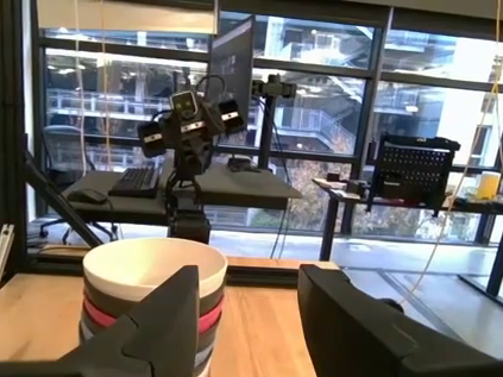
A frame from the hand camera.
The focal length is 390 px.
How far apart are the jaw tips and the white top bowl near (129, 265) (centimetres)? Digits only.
36.3
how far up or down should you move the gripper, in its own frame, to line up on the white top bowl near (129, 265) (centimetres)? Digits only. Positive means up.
-15.9
